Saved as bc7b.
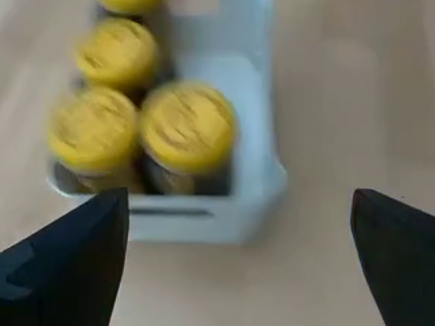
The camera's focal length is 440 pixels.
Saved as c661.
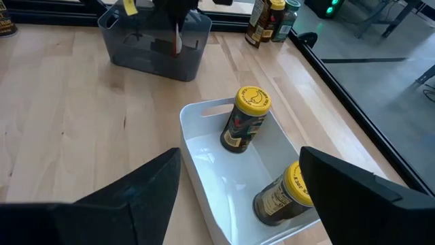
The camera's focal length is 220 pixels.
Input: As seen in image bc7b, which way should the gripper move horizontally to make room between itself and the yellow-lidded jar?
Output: Right
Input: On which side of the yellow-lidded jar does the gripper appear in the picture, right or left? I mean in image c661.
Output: Left
